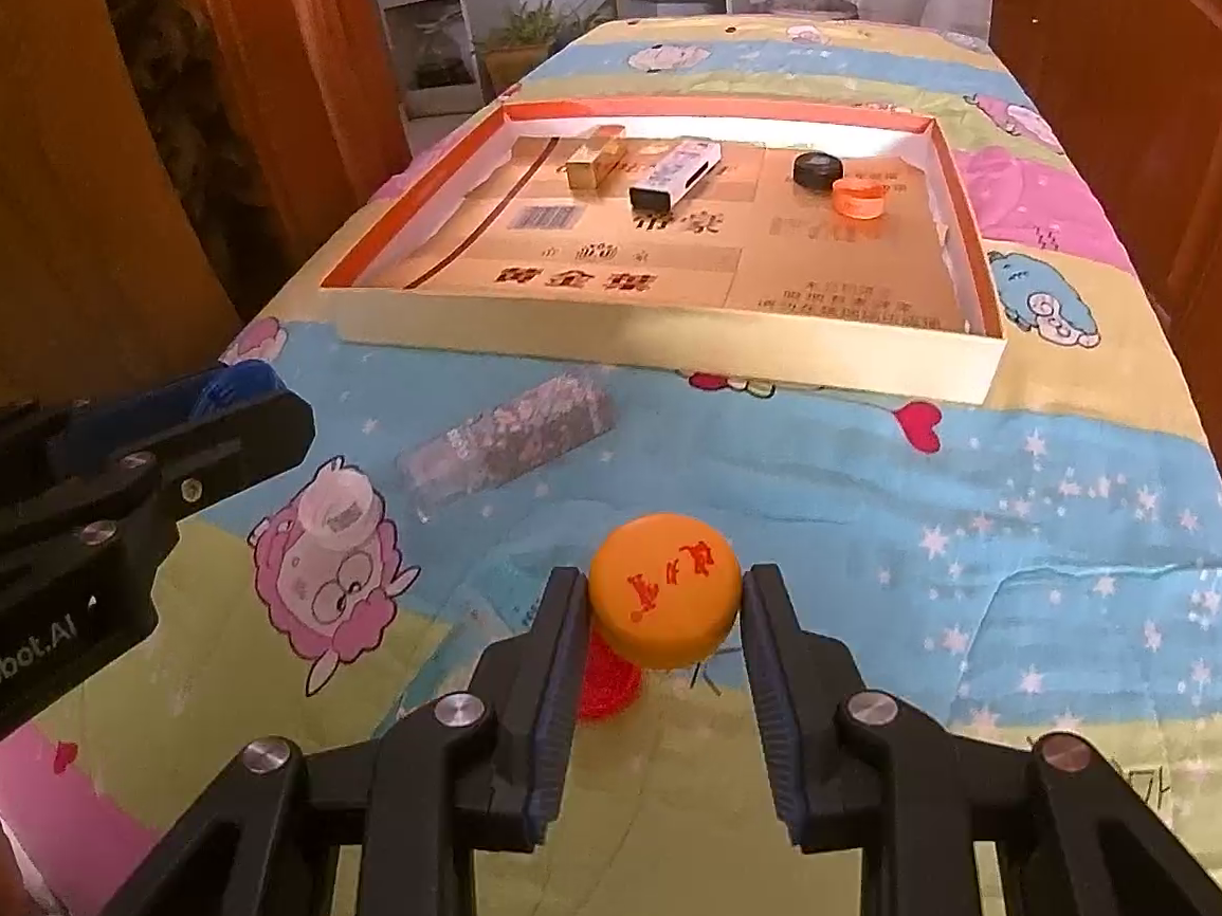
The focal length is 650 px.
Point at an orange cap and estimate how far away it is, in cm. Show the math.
Location: (663, 600)
Edge pixels: (665, 513), (665, 672)
Size in the image = 672 - 513 = 159 px
True size ~ 3.1 cm
Depth = focal length * true size / size in the image = 650 * 3.1 / 159 = 12.7 cm
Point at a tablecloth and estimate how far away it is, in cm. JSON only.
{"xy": [1046, 526], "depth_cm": 19.7}
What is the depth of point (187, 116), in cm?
26.3
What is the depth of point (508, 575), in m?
0.20
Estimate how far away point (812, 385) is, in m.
0.25
